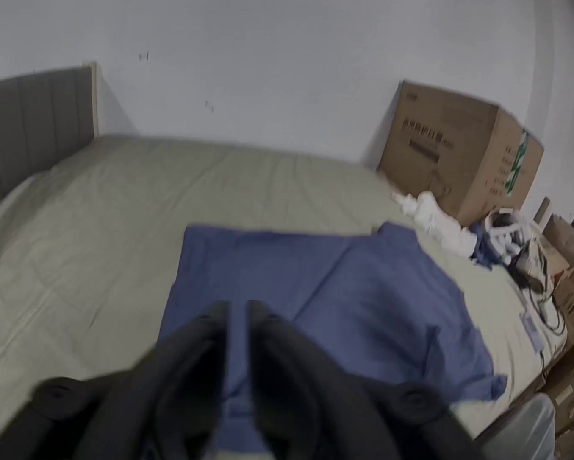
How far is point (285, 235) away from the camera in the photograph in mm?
551

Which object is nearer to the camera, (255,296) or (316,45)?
(255,296)

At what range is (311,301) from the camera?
1.378ft

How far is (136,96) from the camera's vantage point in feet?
2.763

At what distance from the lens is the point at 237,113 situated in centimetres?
99.5

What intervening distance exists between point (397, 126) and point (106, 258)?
1.298 meters

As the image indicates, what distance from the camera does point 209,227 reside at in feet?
1.679

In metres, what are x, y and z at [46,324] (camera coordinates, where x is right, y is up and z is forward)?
(-0.340, -0.160, 0.216)

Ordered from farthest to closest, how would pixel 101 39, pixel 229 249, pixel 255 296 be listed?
pixel 101 39 > pixel 229 249 > pixel 255 296

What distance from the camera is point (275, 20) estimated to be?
2.517 feet

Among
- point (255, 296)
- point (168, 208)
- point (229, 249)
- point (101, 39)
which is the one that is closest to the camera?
point (255, 296)

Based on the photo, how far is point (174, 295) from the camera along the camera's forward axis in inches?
13.83

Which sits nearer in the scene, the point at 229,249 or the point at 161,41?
the point at 229,249

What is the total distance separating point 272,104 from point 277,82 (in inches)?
4.11

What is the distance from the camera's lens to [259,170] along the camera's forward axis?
33.21 inches

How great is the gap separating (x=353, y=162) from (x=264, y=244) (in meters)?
0.923

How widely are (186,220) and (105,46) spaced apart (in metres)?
1.008

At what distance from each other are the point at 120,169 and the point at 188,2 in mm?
791

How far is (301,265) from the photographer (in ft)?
1.603

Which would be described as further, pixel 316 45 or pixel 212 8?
pixel 316 45

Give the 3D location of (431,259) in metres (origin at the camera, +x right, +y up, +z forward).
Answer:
(0.407, -0.090, 0.611)

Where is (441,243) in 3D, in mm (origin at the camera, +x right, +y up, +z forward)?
(505, -56, 694)

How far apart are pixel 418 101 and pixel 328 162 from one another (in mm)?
532
